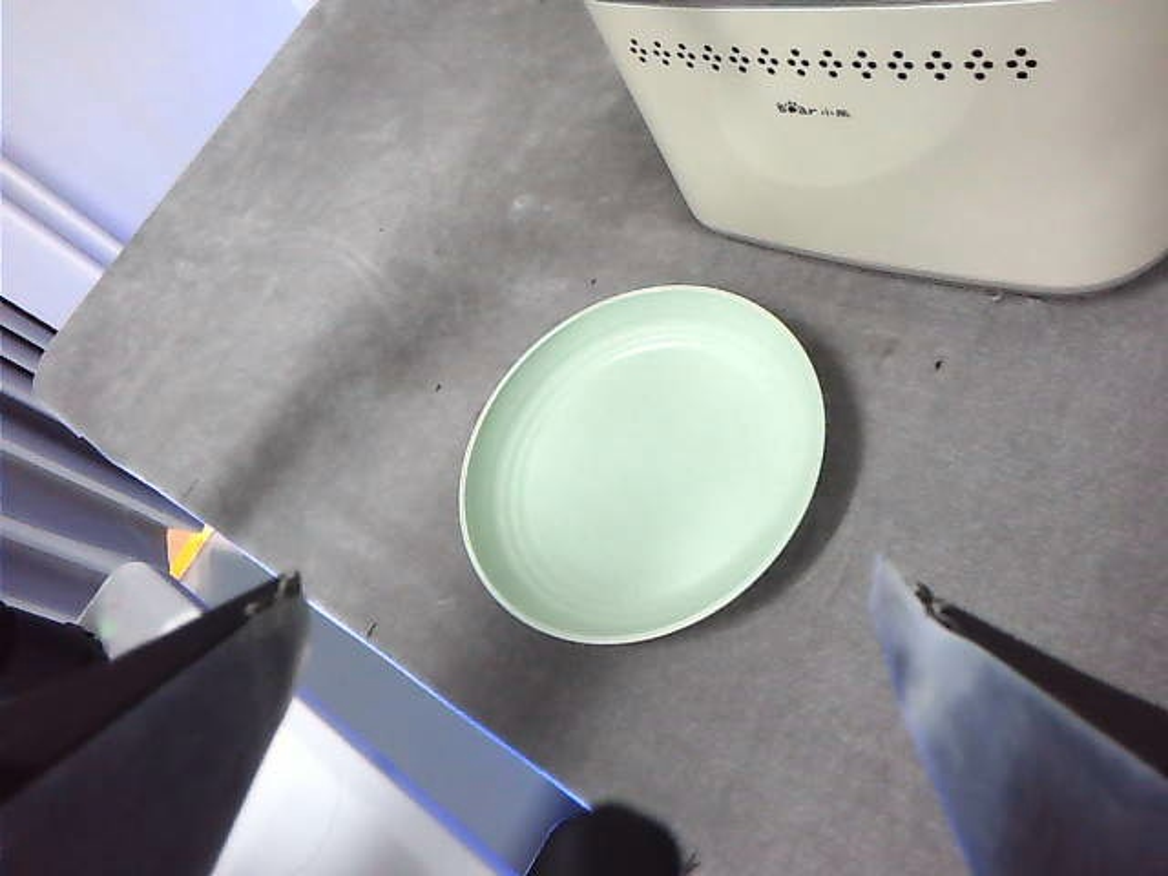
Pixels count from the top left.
Q1. Width of the plate please. Round it. Reply in plain English.
A1. The width across the plate works out to 20 cm.

Q2. Which is nearest the camera out of the plate and the toaster? Reply in plain English.
A2. Of the plate and the toaster, the one in front from the camera's view is the toaster.

